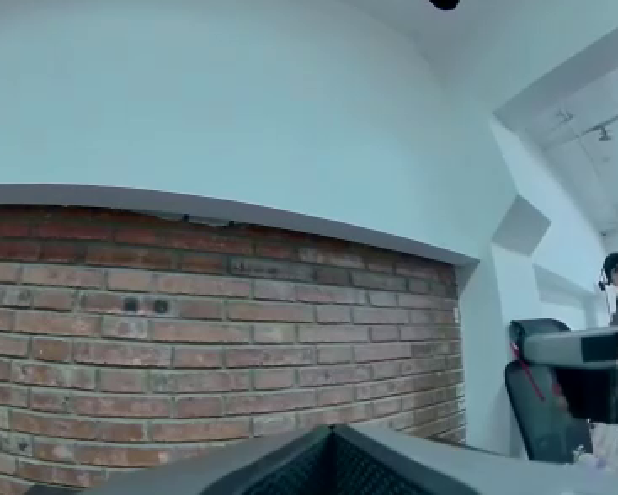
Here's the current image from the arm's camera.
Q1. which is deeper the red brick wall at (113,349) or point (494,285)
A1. Point (494,285).

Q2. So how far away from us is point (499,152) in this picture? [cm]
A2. Approx. 85.8 cm.

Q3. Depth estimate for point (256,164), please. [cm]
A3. Approx. 60.8 cm.

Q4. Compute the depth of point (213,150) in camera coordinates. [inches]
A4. Approx. 22.6 in.

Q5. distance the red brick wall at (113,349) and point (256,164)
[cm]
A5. Approx. 53.9 cm.

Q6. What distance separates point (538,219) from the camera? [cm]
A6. Approx. 87.7 cm.

